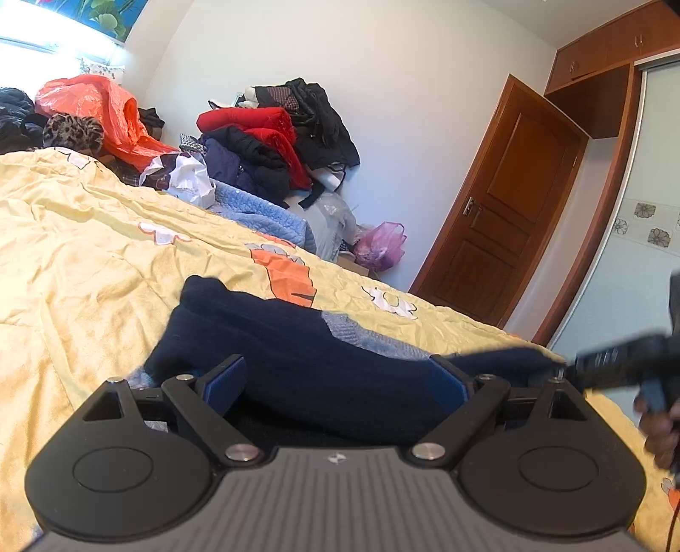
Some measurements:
For the brown door at (502,221) versus the yellow bedspread at (85,263), the deeper object is the brown door.
Taking depth into account, the orange bag at (98,111) and the spot at pixel (519,250) are 2.61m apart.
In the real scene, the pink bag at (378,246) and the brown door at (502,221) are separated by 1.03m, point to point.
The Euclidean distance from the small navy sweater at (298,353) to the yellow bedspread at (85,263) measures 0.19m.
The depth at the small navy sweater at (298,353) is 0.23m.
As far as I can tell, the pink bag at (378,246) is 1.93m from the camera.
